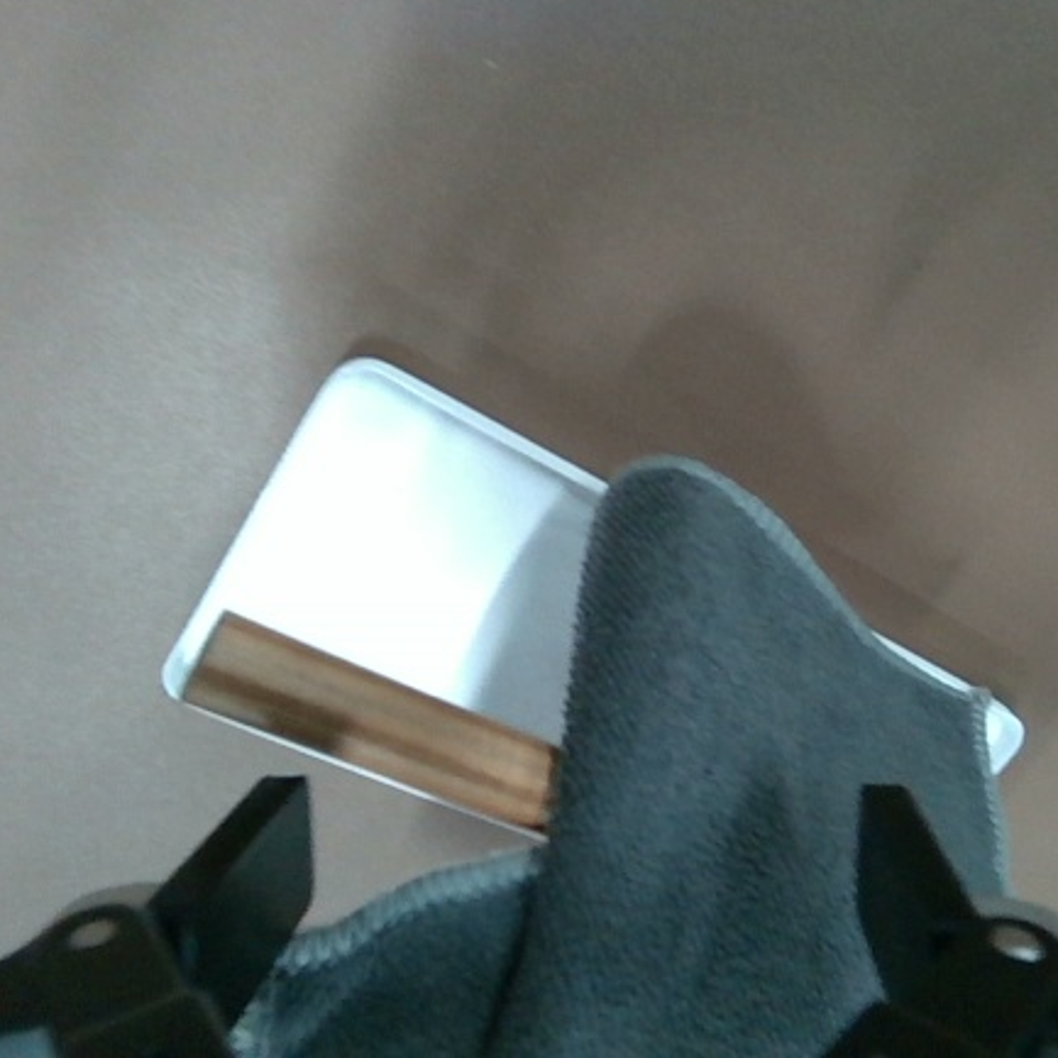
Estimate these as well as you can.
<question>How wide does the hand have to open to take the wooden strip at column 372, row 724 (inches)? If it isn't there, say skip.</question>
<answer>about 0.5 inches</answer>
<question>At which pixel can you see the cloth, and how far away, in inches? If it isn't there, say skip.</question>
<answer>column 724, row 792, 6.6 inches</answer>
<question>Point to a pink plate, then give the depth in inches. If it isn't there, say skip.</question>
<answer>skip</answer>
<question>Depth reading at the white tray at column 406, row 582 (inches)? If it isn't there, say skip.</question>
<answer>about 9.7 inches</answer>
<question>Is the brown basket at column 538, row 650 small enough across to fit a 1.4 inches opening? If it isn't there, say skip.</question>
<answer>skip</answer>
